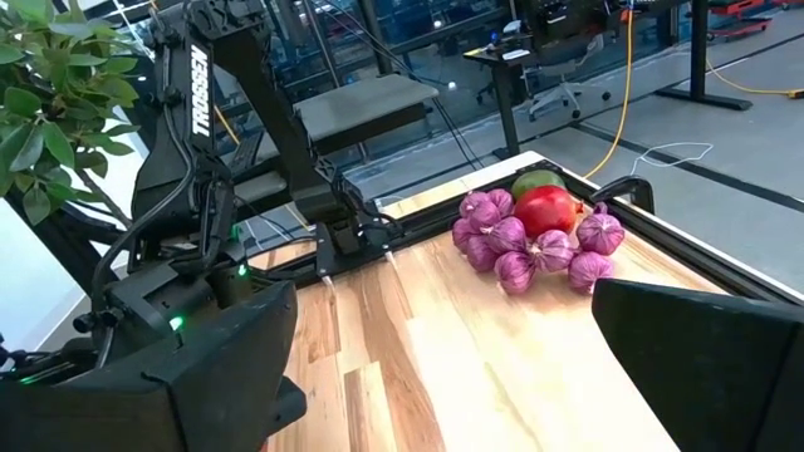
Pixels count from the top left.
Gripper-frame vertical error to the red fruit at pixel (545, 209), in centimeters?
down: 11
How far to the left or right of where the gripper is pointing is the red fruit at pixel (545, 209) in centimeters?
right: 16
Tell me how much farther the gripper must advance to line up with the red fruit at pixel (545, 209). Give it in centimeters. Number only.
40
